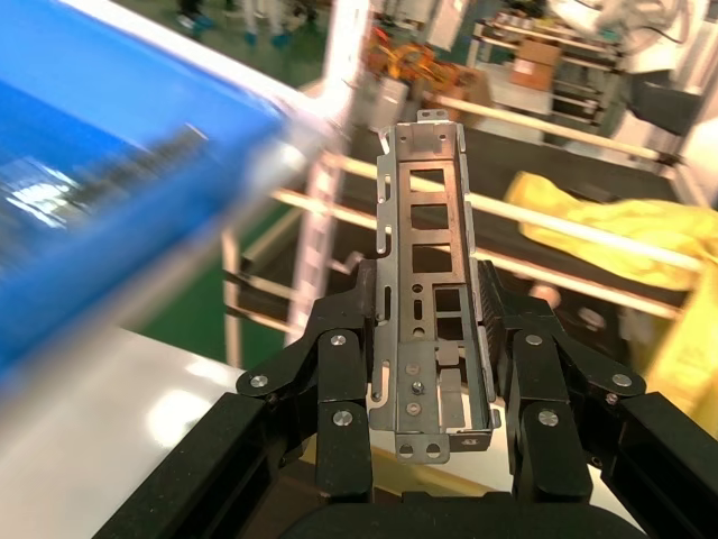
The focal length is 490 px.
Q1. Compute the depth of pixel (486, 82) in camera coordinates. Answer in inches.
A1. About 68.7in.

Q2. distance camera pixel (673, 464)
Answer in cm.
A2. About 8.3cm.

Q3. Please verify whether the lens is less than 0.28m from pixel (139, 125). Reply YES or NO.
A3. NO.

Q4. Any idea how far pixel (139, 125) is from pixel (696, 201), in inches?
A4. About 52.2in.

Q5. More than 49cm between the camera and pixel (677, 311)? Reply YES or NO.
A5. YES.

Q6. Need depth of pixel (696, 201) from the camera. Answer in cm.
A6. About 119.5cm.

